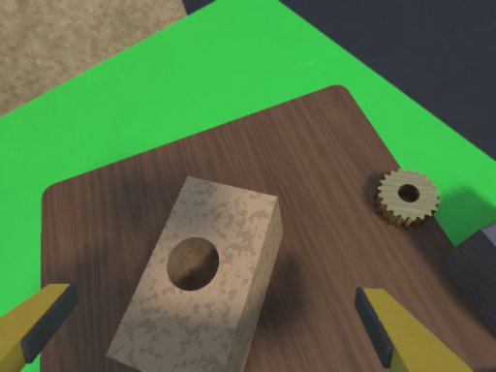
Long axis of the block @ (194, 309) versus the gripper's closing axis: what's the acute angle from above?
72°
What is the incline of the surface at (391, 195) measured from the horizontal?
0°
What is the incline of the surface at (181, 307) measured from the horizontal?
0°
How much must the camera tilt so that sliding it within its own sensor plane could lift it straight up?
61°
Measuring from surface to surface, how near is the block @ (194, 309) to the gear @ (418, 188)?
5.4 cm
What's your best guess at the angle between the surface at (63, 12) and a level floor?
90°
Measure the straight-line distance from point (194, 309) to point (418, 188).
13.0 cm
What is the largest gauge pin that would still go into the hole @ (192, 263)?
2.3 cm
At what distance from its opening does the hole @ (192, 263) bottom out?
3.4 cm
